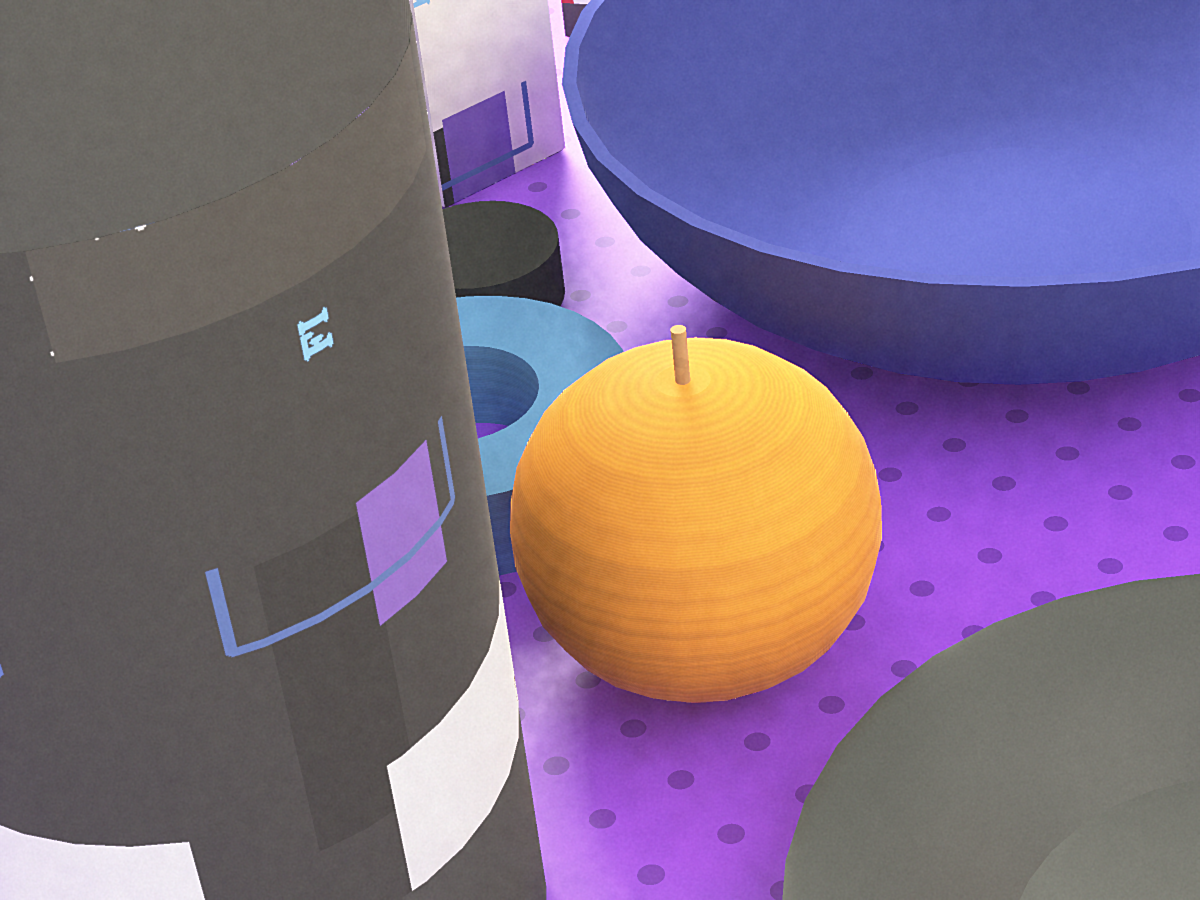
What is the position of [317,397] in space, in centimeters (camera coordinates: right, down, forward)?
(-3.4, -0.6, 29.0)

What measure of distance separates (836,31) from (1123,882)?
0.839ft

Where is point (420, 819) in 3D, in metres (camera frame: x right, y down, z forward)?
(-0.025, 0.051, 0.335)

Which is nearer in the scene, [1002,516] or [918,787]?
[918,787]

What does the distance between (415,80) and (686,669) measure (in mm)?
133

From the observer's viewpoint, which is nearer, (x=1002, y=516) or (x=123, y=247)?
(x=123, y=247)

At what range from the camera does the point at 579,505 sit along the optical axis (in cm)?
39.3

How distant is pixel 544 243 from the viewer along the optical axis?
52.1 cm

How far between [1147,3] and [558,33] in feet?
0.499

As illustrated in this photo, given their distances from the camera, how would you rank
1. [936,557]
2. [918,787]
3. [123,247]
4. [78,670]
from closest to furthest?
[123,247]
[78,670]
[918,787]
[936,557]

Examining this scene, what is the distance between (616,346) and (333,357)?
0.194m

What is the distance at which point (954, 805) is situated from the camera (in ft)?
1.255

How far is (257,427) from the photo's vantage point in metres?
0.286

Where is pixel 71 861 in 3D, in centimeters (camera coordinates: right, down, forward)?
(-7.0, 5.4, 32.2)

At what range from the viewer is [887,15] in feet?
1.882

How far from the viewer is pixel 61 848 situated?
1.053ft

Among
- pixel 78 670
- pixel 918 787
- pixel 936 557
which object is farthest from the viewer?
pixel 936 557

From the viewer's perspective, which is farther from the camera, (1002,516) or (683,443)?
(1002,516)

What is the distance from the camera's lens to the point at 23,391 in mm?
274

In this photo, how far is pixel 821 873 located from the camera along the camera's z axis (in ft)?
1.198

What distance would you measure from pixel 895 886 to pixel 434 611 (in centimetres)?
9.2

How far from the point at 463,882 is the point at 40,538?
0.093 metres

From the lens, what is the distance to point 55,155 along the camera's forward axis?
25.8cm
